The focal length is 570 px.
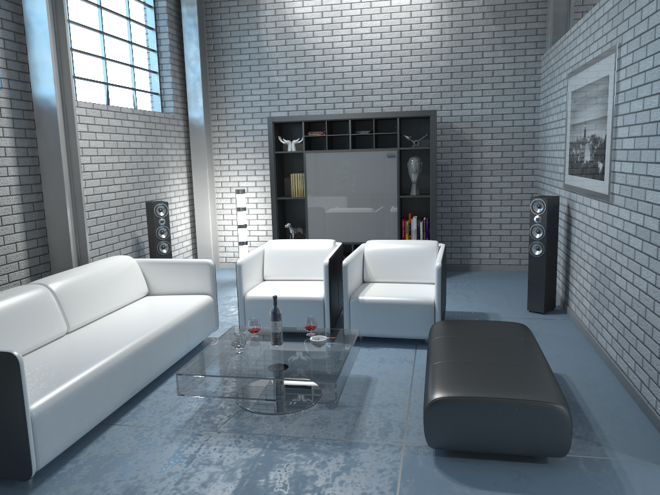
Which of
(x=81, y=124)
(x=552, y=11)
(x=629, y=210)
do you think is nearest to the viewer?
(x=629, y=210)

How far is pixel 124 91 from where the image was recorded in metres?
6.20

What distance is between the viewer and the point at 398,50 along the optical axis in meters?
6.80

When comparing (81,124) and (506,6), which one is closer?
(81,124)

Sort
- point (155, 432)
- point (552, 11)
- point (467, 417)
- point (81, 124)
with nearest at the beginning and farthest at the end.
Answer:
1. point (467, 417)
2. point (155, 432)
3. point (81, 124)
4. point (552, 11)

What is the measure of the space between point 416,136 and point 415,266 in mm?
2396

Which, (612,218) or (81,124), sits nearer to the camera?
(612,218)

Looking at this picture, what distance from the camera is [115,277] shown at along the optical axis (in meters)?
4.31

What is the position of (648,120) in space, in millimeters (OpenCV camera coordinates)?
(1750, -695, 3138)

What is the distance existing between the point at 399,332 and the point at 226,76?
14.6 feet

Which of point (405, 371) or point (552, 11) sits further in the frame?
point (552, 11)

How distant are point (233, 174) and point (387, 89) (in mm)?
2229

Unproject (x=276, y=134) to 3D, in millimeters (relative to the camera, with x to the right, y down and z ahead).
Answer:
(-630, -1340, 6770)

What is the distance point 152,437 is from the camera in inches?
120

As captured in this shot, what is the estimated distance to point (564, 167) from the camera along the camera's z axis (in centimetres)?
517

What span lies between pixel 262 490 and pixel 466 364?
1227 millimetres

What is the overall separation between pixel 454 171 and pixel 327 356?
417 cm

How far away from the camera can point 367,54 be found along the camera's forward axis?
6878mm

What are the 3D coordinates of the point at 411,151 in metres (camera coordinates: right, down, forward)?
(0.96, -1.14, 6.75)

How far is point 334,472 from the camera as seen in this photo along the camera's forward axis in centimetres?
267

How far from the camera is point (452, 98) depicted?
6777 millimetres

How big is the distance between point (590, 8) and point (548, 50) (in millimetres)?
845

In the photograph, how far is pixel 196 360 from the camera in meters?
3.34
